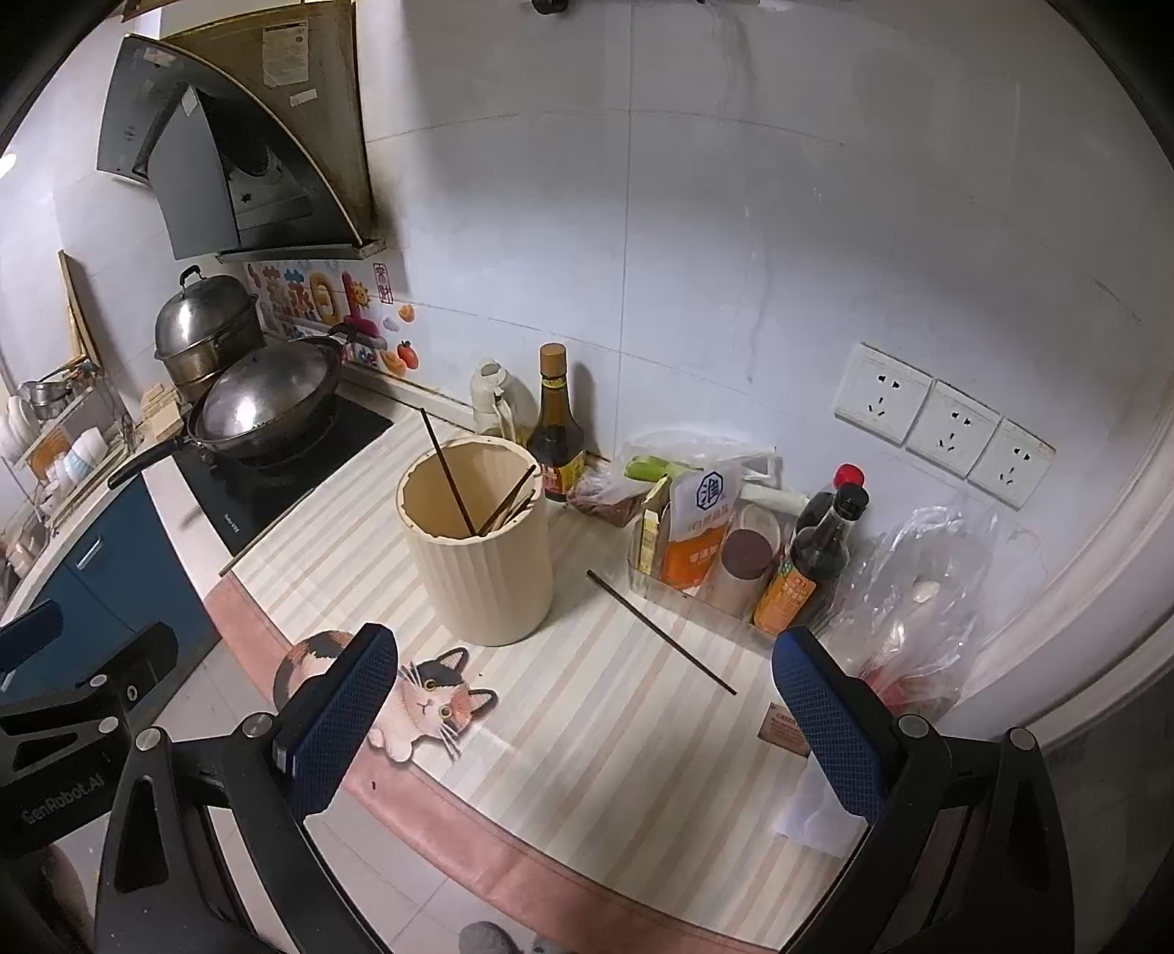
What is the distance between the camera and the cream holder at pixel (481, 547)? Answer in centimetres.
38.5cm
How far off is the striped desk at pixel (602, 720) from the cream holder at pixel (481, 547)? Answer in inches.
9.5in
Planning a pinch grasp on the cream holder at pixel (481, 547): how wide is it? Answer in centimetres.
13.6cm
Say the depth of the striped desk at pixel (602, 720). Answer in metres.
0.460m
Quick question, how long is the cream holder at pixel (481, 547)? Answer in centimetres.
24.0cm
